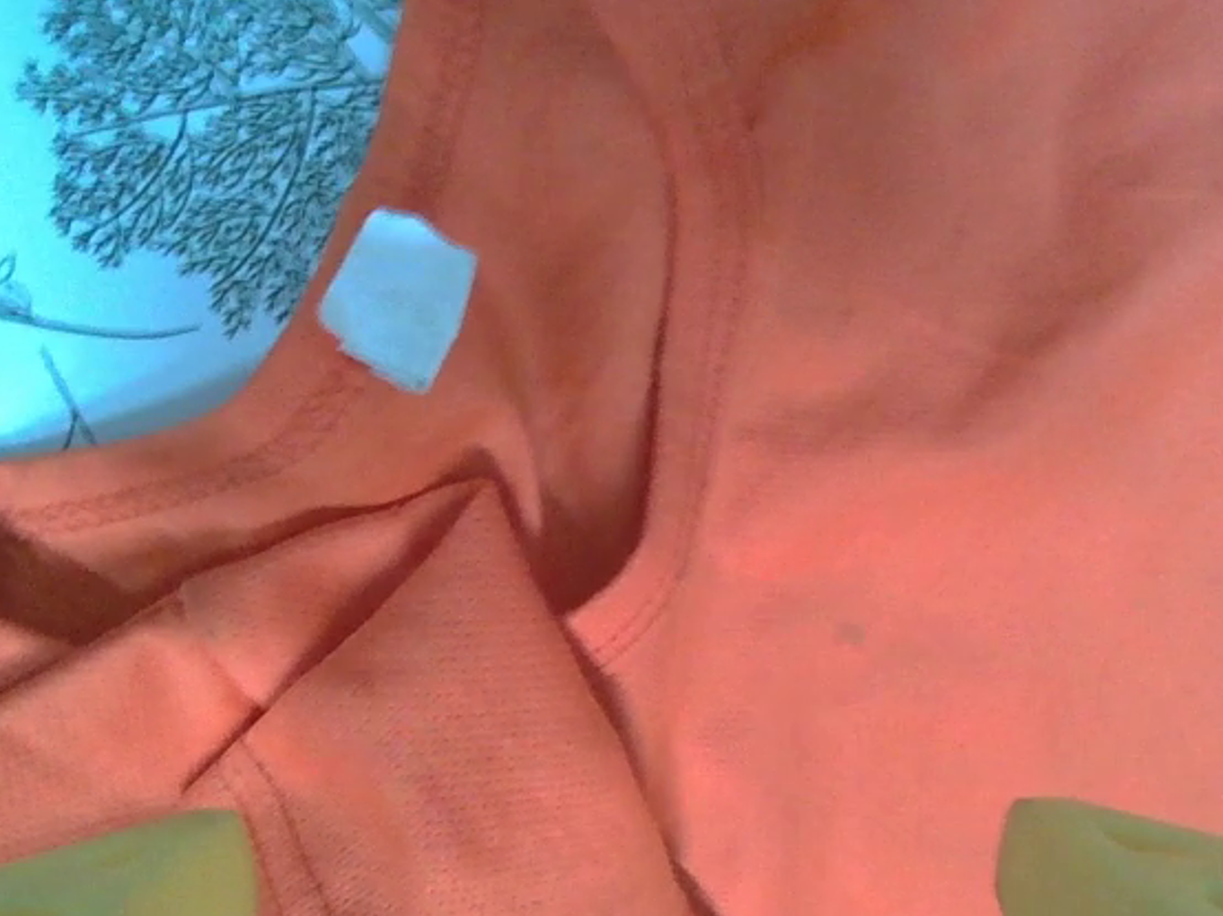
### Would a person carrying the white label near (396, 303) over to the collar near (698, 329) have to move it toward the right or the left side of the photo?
Right.

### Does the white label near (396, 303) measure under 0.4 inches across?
No.

